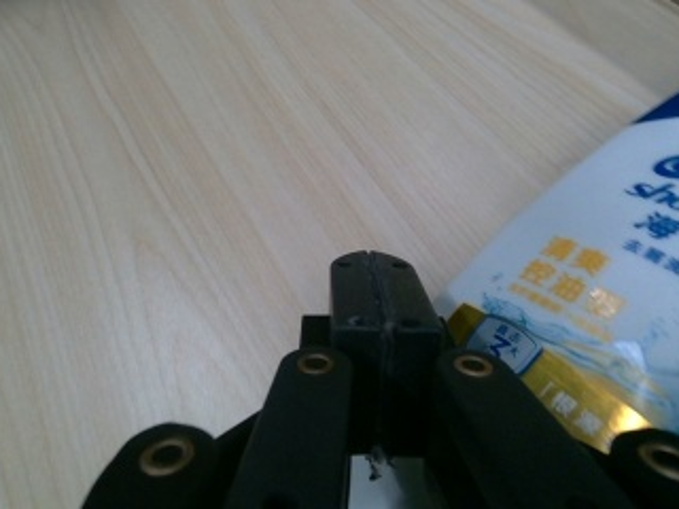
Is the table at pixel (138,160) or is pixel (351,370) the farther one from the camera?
Probably the table at pixel (138,160).
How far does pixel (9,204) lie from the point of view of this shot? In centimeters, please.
Somewhere near 17.5 cm.
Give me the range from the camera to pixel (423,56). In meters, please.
Somewhere near 0.170 m.
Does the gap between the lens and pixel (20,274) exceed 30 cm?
no
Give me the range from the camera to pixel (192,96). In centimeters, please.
I'd say 18.2 cm.
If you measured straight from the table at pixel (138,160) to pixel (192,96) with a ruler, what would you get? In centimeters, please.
Approximately 3.4 cm.
